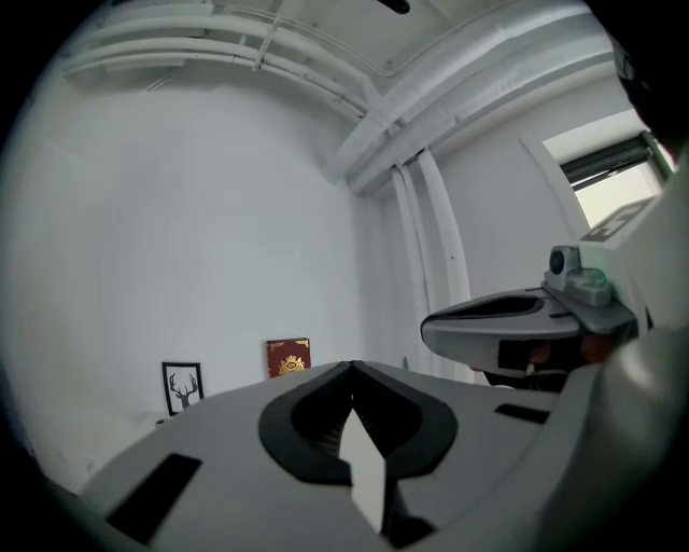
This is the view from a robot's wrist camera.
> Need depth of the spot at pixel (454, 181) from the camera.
The camera's distance to the spot at pixel (454, 181) comes out to 73.4 cm.
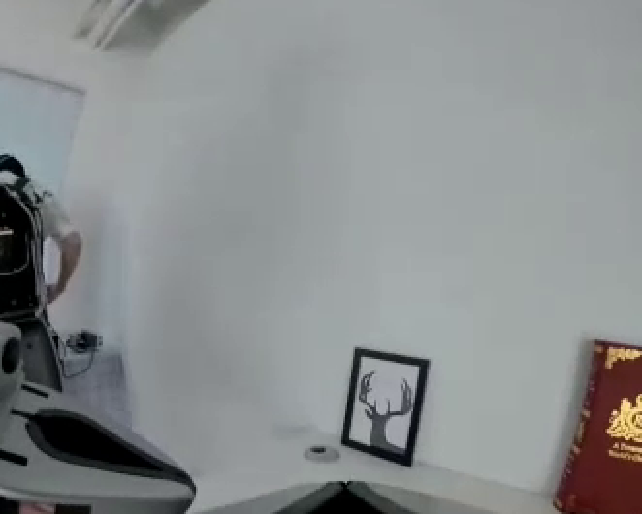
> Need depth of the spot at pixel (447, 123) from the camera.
The camera's distance to the spot at pixel (447, 123) comes out to 53.2 cm.
